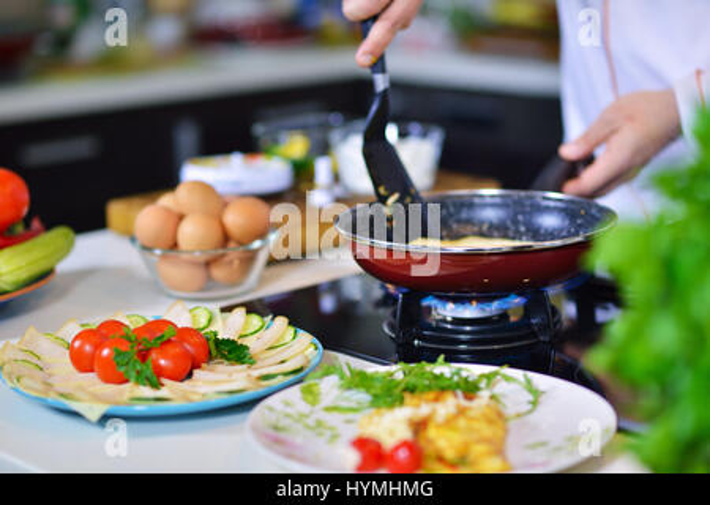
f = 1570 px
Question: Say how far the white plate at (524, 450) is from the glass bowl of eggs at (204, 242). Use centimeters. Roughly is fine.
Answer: Straight line: 48 cm.

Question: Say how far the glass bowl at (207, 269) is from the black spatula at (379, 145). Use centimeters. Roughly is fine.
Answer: Straight line: 21 cm.

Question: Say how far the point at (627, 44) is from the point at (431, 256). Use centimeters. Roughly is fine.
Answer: Straight line: 71 cm.

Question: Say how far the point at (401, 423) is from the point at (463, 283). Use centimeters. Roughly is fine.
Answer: Straight line: 24 cm.

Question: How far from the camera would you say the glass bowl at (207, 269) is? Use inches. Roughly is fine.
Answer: That's 60 in.

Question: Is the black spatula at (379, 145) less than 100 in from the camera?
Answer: yep

